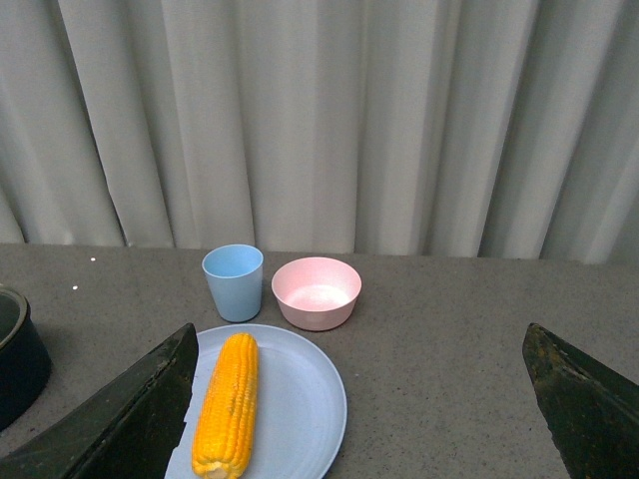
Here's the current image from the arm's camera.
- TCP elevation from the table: 11 inches.
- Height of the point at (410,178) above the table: 5 inches.
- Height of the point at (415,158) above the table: 7 inches.
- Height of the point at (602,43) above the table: 13 inches.
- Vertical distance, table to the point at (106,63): 12 inches.
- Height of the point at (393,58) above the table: 12 inches.
